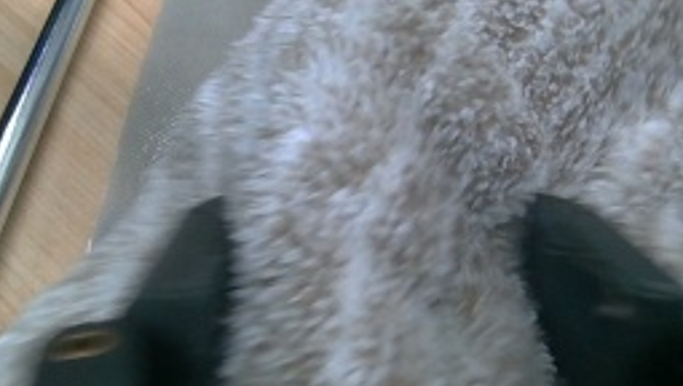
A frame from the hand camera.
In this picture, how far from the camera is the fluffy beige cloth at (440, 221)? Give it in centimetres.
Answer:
8.5 centimetres or so.
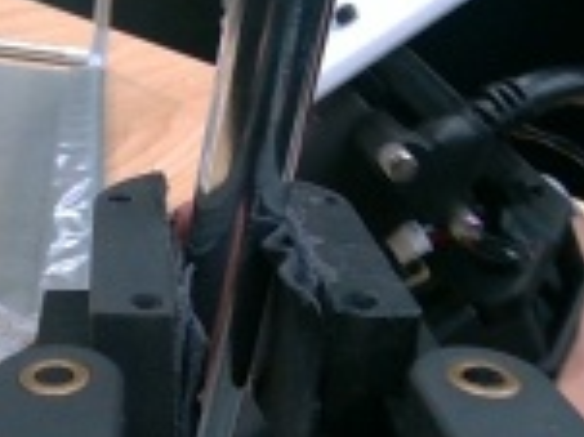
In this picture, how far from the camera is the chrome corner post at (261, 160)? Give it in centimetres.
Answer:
9.5 centimetres or so.
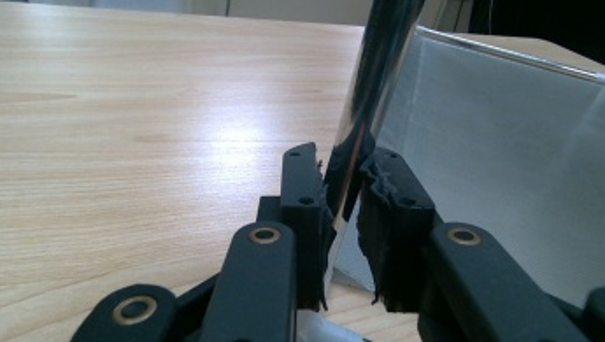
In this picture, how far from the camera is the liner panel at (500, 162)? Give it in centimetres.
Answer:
27.0 centimetres or so.
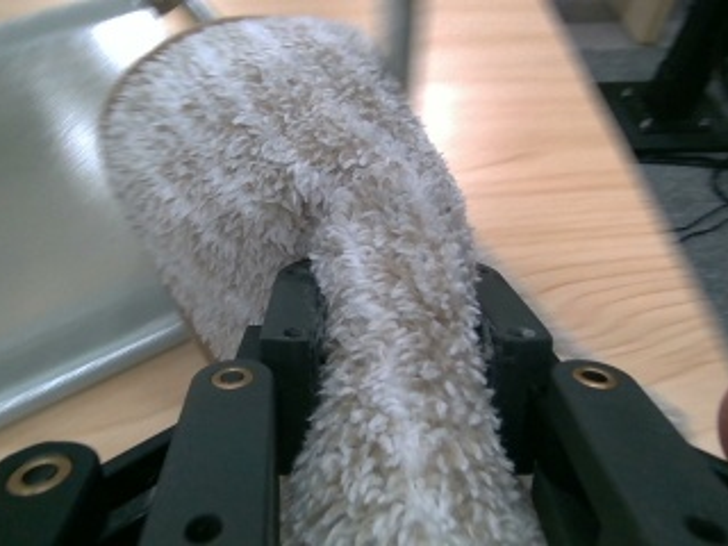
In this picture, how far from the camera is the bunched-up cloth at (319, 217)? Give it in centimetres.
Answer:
9.2 centimetres or so.
